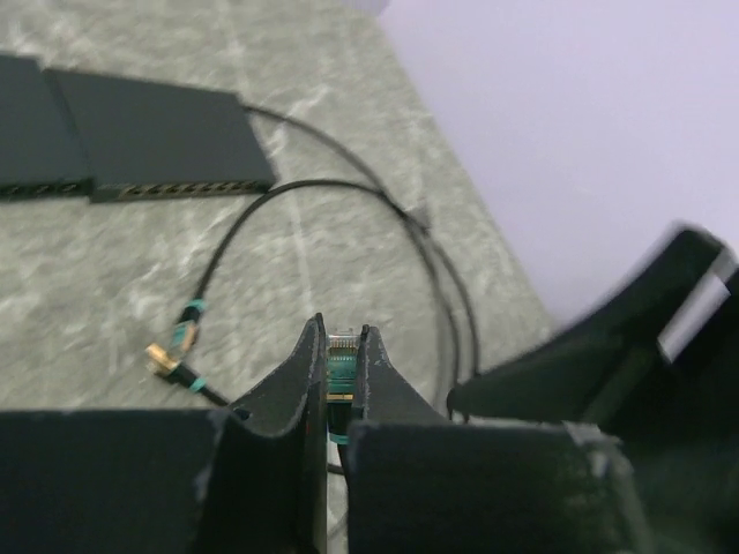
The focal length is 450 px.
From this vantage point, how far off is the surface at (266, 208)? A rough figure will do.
Approx. 42 centimeters.
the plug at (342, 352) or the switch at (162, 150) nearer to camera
The plug.
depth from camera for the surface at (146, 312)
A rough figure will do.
Approx. 31 centimeters.
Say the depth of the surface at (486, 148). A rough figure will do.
Approx. 74 centimeters.
